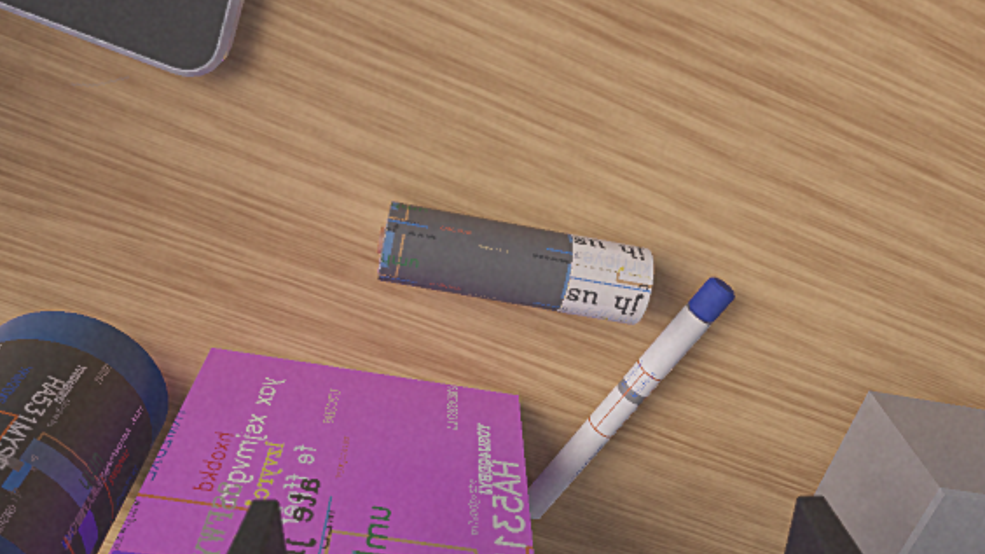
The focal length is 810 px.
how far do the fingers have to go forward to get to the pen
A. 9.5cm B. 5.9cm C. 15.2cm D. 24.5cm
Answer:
A. 9.5cm
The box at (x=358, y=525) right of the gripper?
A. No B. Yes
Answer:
A. No
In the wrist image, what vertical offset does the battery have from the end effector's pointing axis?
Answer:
1.1cm up
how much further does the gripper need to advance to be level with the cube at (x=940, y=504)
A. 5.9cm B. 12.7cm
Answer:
A. 5.9cm
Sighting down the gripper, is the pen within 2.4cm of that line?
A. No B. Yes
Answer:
A. No
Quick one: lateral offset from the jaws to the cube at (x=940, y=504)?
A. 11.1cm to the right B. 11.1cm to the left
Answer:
A. 11.1cm to the right
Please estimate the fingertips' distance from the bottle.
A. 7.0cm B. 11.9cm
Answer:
B. 11.9cm
